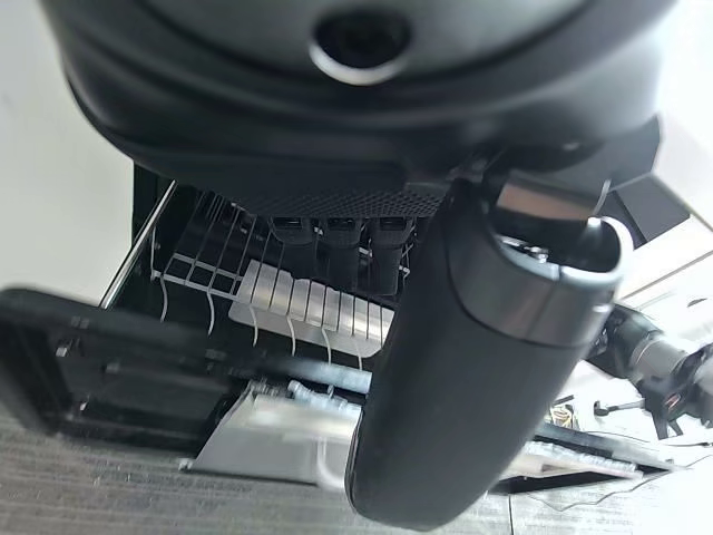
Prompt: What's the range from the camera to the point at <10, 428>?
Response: 512 millimetres

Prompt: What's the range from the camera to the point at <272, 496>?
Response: 664 millimetres

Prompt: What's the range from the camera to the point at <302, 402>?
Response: 193 millimetres

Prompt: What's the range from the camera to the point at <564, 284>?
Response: 52 millimetres

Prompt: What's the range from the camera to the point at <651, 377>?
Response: 326 millimetres

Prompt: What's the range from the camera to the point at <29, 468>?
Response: 498 millimetres

